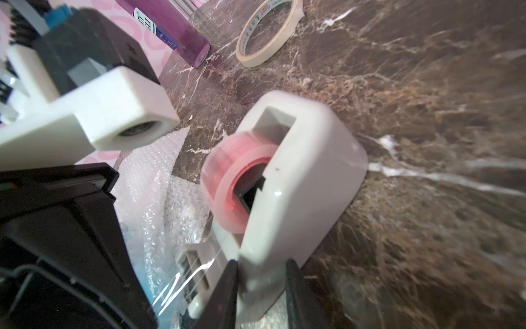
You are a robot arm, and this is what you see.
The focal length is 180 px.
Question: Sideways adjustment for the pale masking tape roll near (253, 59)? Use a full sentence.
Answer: Compared with the fingertips, the pale masking tape roll near (253, 59) sits off to the side by 1.1 cm left.

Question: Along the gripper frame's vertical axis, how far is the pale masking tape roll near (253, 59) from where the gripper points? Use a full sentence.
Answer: In the end effector's frame, the vertical correction needed to align with the pale masking tape roll near (253, 59) is 9.4 cm up.

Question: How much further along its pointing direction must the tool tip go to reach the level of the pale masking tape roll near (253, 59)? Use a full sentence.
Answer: Along the gripper's pointing direction, the pale masking tape roll near (253, 59) lies ahead of the fingertips by 17.0 cm.

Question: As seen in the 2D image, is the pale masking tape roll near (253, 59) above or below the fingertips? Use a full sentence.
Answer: In the 2D image, the pale masking tape roll near (253, 59) is above the fingertips.

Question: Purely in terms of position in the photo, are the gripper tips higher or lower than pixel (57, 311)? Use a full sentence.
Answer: The gripper tips are higher in the photo.

